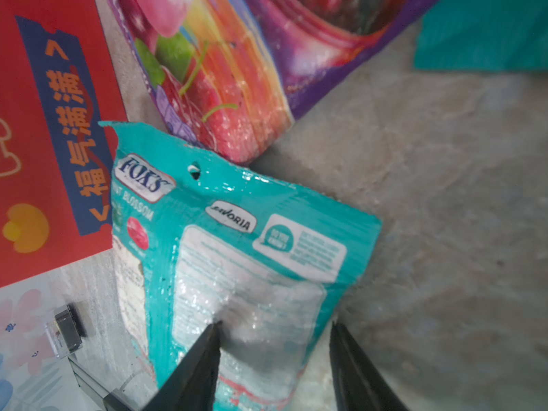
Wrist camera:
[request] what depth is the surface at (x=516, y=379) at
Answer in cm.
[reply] 6.7 centimetres
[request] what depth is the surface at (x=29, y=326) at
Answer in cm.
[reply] 44.3 centimetres
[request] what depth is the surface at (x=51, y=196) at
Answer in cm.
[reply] 11.5 centimetres
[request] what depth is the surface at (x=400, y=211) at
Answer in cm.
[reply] 7.3 centimetres
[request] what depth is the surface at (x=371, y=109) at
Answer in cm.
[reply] 7.1 centimetres
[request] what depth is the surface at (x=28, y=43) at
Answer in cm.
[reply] 10.9 centimetres
